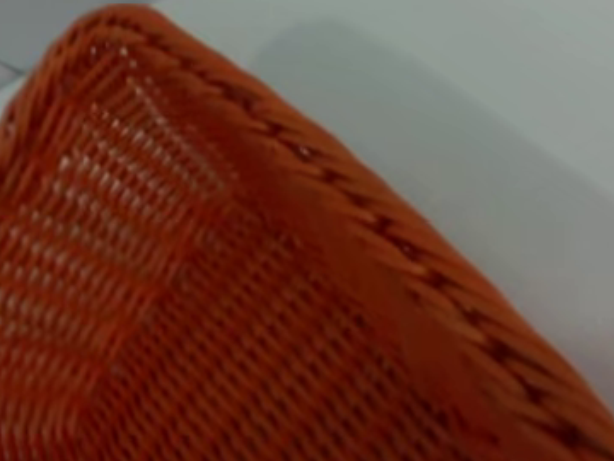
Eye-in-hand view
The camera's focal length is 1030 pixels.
**Camera-to-point at (82, 359) range? No need to be exact.**
About 17 inches.

**The point at (452, 35) — depth? No need to be exact.**
About 16 inches.

**If I drew a straight line from the point at (553, 81) to the point at (381, 120), how long would it be? No need to be exact.**
About 3 inches.

**Tell me the distance between the camera and the point at (457, 221). No need to be exact.**
About 15 inches.

**If I'm looking through this camera, how far away is the point at (381, 120)? No need to be exact.**
About 16 inches.

